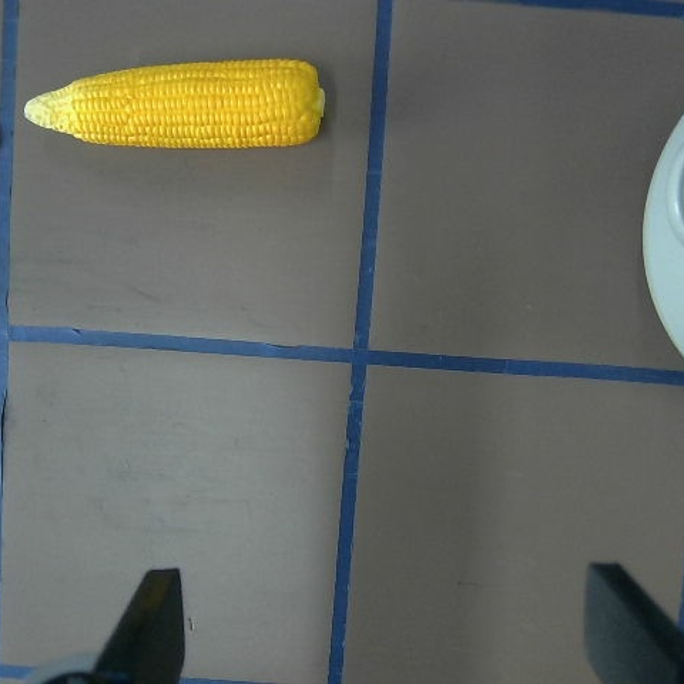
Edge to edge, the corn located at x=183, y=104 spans 4.8 cm.
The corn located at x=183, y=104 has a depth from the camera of 38.3 cm.
